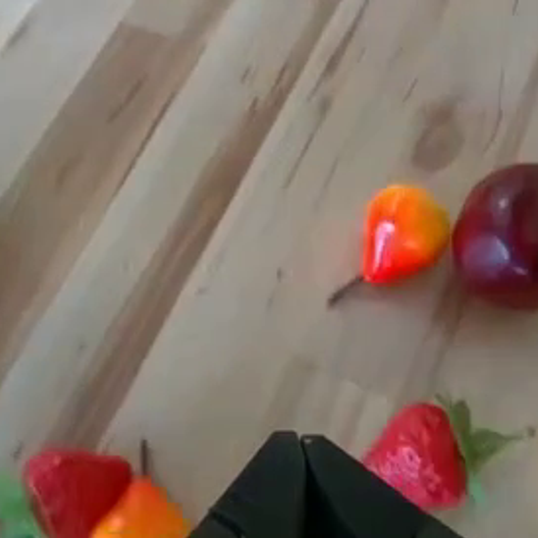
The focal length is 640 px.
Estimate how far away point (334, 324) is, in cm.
23.3
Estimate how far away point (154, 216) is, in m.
0.253
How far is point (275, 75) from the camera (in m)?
0.273
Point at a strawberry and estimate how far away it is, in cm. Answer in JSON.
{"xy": [429, 454], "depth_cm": 18.5}
